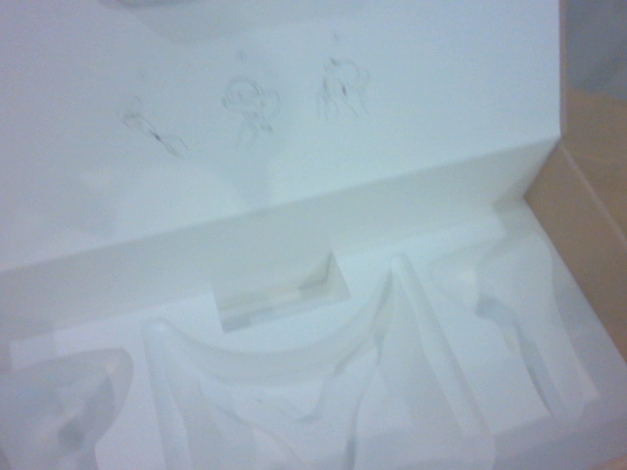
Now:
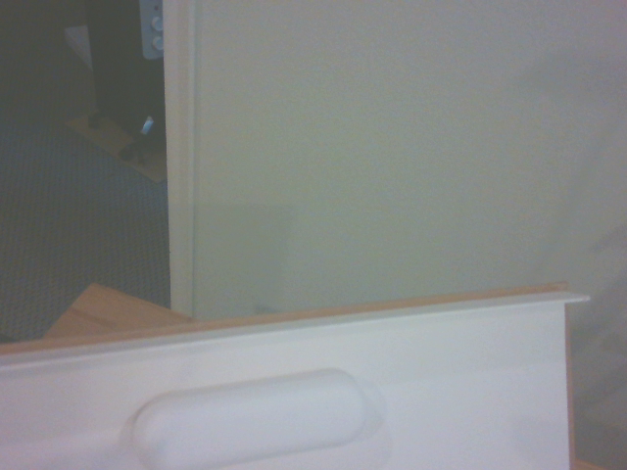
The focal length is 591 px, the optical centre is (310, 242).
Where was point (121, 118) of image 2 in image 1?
out of view
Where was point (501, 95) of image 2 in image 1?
out of view
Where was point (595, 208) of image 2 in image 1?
out of view
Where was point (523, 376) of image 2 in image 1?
out of view
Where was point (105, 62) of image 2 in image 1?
out of view
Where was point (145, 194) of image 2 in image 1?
out of view
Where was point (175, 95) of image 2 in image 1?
out of view
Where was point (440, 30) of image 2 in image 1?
out of view
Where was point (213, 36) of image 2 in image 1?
out of view
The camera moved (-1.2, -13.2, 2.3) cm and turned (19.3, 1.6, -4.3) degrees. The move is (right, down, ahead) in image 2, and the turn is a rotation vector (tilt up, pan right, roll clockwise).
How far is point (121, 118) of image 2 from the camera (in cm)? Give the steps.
In image 1: out of view, so can't triangulate
Depth ≈ 221.9 cm
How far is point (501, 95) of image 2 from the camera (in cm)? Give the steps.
In image 1: out of view, so can't triangulate
Depth ≈ 66.0 cm
